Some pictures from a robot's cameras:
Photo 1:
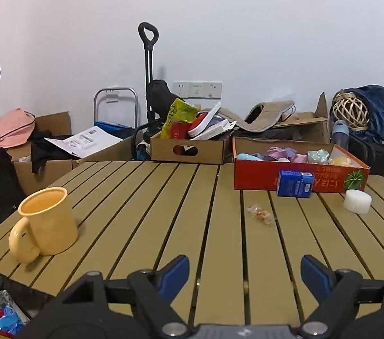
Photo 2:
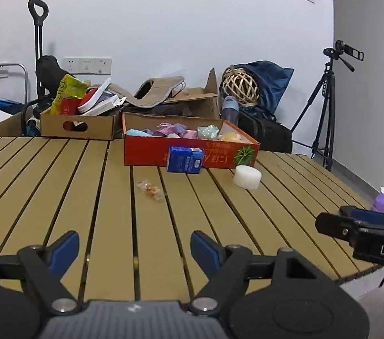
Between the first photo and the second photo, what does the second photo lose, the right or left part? Left
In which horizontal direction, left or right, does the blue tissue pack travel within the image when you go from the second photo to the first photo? Right
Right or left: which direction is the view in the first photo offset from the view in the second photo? Left
